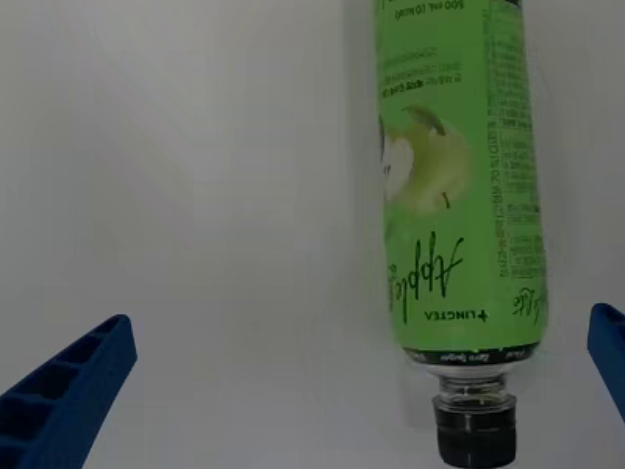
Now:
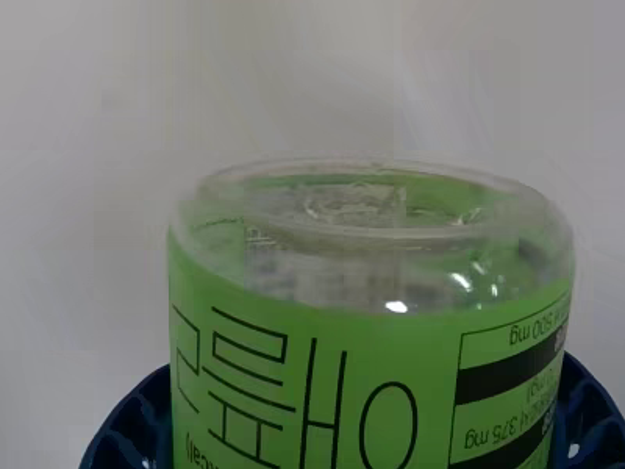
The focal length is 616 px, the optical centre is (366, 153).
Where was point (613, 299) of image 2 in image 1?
[564, 62]
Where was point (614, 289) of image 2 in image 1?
[565, 56]
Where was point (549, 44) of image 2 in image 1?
out of view
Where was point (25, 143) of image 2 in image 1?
out of view
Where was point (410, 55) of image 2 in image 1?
out of view
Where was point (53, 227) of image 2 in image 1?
out of view
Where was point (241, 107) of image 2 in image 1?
out of view
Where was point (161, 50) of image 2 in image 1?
out of view
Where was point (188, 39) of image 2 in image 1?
out of view
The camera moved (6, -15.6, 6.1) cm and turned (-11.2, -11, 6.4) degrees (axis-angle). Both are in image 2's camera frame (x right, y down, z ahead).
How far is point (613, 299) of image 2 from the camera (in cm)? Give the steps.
In image 1: (564, 62)
Lens distortion: small
Without the rotation = (564, 62) rotated by (11.2, 11, -6.4) degrees = (700, -113)
Shift in y = -113 - 299 = -412 px
Pixels from centre = -113 - 153 = -266 px
Depth = (focal length * move down - pixels from centre * move ahead) / shift = (616 * (-15.6) - (-266) * 6.1) / (-412) = (-9609.6 - (-1622.6)) / (-412) = -7987 / (-412) = 19.4 cm
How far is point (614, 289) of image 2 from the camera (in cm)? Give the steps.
In image 1: (565, 56)
Lens distortion: small
Without the rotation = (565, 56) rotated by (11.2, 11, -6.4) degrees = (701, -121)
Shift in y = -121 - 289 = -410 px
Pixels from centre = -121 - 153 = -274 px
Depth = (focal length * move down - pixels from centre * move ahead) / shift = (616 * (-15.6) - (-274) * 6.1) / (-410) = (-9609.6 - (-1671.4)) / (-410) = -7938.2 / (-410) = 19.4 cm
